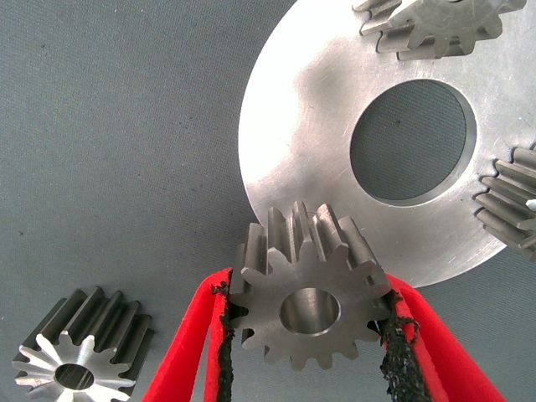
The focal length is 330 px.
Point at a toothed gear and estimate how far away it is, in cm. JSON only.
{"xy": [310, 282], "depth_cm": 8.0}
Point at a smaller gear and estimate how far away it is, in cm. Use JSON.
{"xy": [85, 353], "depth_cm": 13.5}
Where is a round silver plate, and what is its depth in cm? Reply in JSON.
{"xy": [319, 73], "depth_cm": 11.8}
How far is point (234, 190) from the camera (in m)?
0.142
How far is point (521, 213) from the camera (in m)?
0.119
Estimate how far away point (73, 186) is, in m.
0.138
